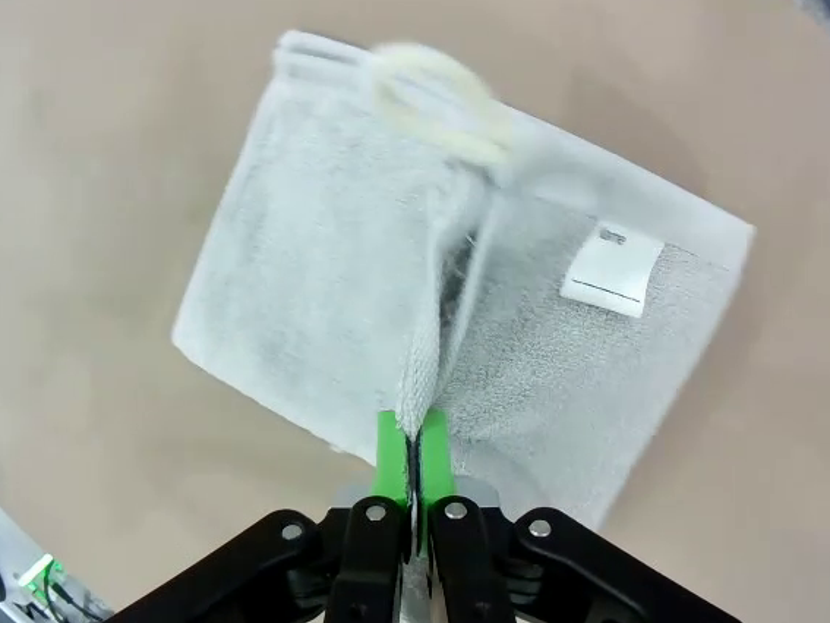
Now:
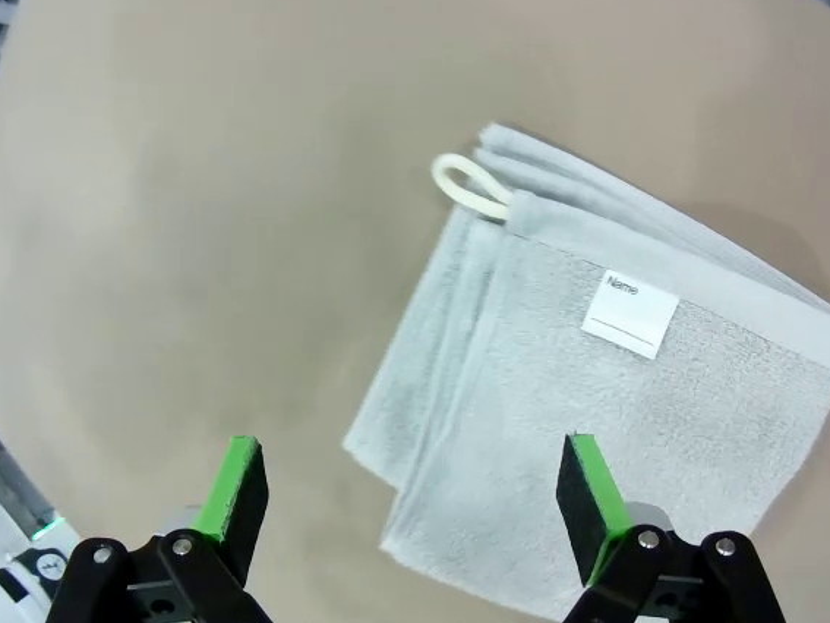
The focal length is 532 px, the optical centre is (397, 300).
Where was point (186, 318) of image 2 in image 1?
[46, 243]
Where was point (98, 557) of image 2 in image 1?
on the gripper
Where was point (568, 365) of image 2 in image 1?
[360, 237]
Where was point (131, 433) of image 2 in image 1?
[11, 367]
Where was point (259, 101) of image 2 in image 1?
[99, 39]
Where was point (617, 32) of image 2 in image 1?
out of view
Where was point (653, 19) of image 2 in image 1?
out of view
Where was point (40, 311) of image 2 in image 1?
out of view
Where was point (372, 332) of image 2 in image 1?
[189, 227]
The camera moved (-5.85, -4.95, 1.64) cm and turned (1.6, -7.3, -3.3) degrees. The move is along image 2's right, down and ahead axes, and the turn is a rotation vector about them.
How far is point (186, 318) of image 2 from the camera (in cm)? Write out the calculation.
Match in image 1: (46, 243)
Lens distortion: too large to triangulate
Depth by eye ~ 29.2 cm
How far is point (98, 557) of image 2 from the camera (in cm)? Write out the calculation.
Match in image 1: it moves with the camera, so can't triangulate
Depth by eye ~ 8.6 cm
